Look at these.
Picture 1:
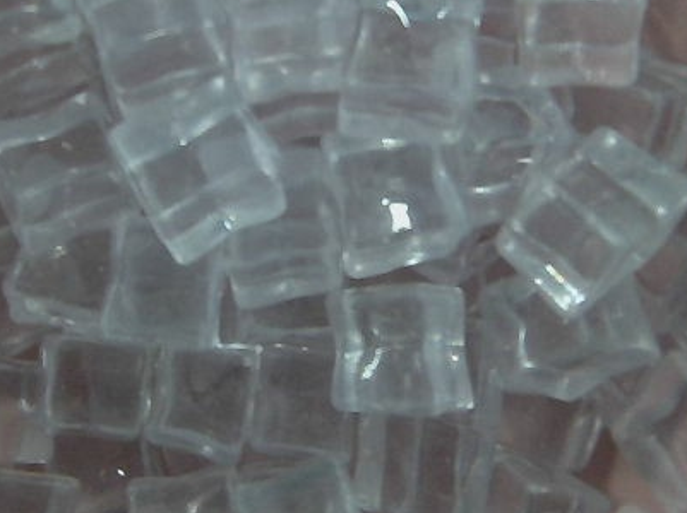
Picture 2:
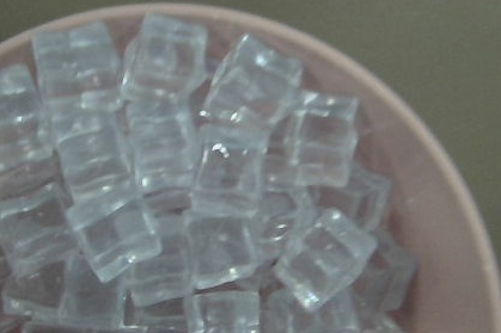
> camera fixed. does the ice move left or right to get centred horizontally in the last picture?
right
